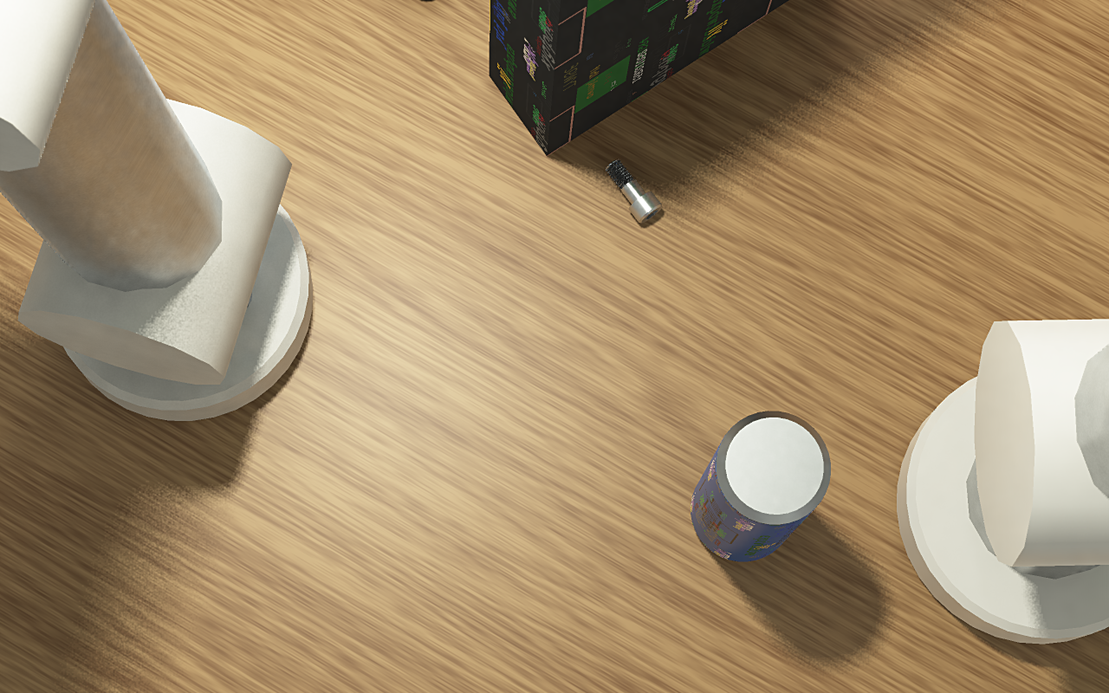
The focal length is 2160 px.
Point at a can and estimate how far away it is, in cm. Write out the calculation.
Location: (760, 485)
Opposite edges: (712, 459), (809, 515)
Apparent span = sqrt((809 - 712)^2 + (515 - 459)^2) = 112 px
Physical span: about 5.1 cm
Depth = focal length * physical span / apparent span = 2160 * 5.1 / 112 = 98.4 cm
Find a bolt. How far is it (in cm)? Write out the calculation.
Location: (634, 192)
Opposite edges: (610, 163), (652, 216)
Apparent span = sqrt((652 - 610)^2 + (216 - 163)^2) = 68 px
Physical span: about 3.7 cm
Depth = focal length * physical span / apparent span = 2160 * 3.7 / 68 = 117.5 cm
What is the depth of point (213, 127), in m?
0.99
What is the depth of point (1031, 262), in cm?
115.2
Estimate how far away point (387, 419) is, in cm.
112.2
